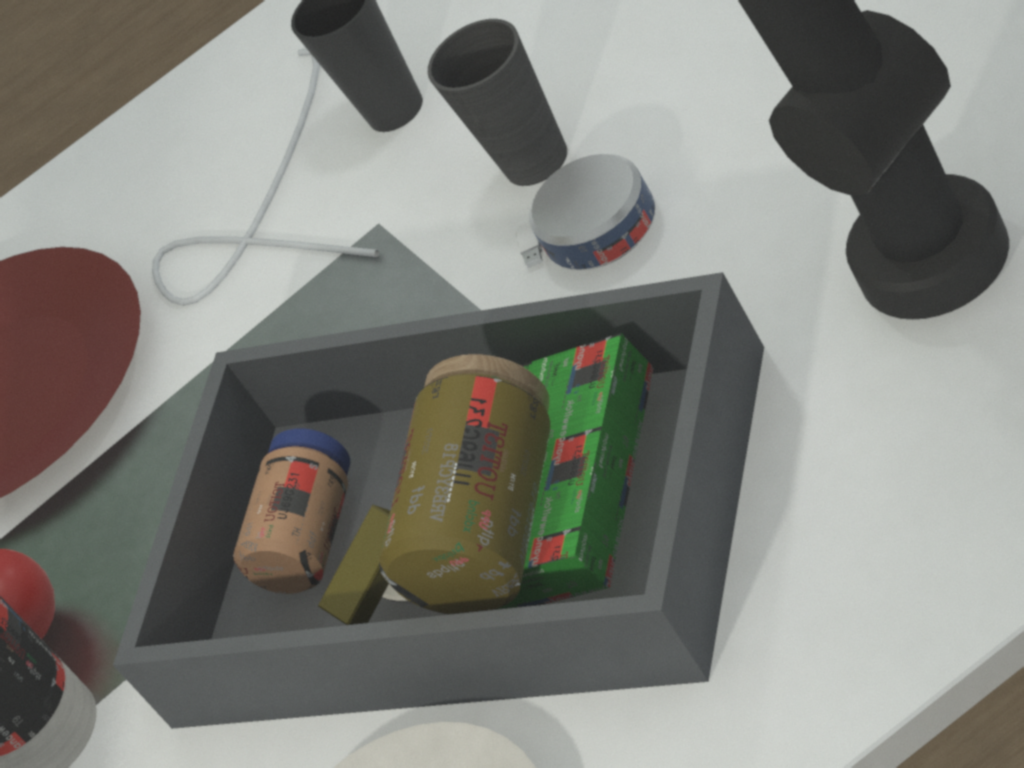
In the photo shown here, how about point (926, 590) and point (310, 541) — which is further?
point (310, 541)

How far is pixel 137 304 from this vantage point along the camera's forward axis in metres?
2.028

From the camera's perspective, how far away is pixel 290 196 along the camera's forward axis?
2.071 meters

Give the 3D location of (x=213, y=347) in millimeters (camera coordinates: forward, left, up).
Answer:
(1992, 221, 27)

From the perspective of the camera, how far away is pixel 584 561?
162.1 cm

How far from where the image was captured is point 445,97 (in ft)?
6.223

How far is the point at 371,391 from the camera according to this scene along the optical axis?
1.845 m

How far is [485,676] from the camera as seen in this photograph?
1.633 metres

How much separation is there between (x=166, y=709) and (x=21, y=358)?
440 millimetres

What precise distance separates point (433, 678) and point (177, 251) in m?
0.566

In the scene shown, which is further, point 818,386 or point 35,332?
point 35,332

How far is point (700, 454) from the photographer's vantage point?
162.6 centimetres

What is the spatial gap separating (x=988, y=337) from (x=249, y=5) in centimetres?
227.9

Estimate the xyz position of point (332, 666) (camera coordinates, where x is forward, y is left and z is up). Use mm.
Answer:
(1657, 111, -174)

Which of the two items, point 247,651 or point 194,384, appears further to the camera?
point 194,384

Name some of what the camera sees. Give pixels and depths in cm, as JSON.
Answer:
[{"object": "jar", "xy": [293, 512], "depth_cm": 175.3}]

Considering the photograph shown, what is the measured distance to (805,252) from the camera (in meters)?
1.790

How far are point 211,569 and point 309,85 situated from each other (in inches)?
19.76
